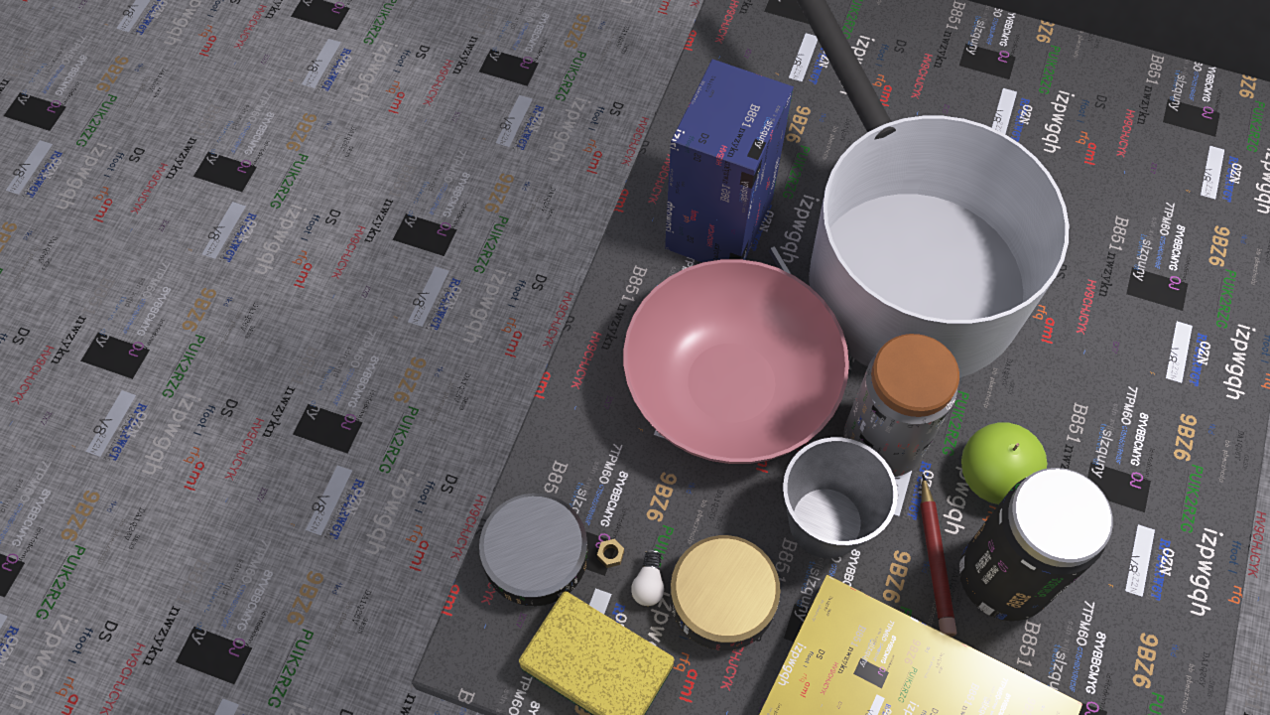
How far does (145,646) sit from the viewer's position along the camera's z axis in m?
1.79

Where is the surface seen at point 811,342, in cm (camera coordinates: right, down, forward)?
(15.1, -1.3, 109.4)

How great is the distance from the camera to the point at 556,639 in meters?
0.97

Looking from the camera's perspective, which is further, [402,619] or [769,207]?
[402,619]

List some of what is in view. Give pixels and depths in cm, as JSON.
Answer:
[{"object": "bulb", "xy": [649, 581], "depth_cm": 99.7}, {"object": "sponge", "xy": [595, 660], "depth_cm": 96.8}]

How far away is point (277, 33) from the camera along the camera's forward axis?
7.471ft

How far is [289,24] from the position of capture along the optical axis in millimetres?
2286

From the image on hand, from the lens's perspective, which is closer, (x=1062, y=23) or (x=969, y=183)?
(x=969, y=183)

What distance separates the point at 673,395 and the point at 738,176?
7.80 inches

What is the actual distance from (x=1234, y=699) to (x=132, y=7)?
6.987 ft

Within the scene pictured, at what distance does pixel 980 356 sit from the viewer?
3.513 feet

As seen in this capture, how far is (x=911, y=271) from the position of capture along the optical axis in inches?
45.12

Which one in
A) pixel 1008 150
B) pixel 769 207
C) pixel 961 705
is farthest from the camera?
pixel 769 207

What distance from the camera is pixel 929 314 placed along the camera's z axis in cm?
112.7

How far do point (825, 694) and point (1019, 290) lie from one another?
0.41 meters

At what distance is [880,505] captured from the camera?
1.00 metres

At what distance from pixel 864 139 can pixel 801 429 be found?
251mm

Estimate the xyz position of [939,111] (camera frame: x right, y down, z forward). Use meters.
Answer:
(0.293, -0.237, 1.229)
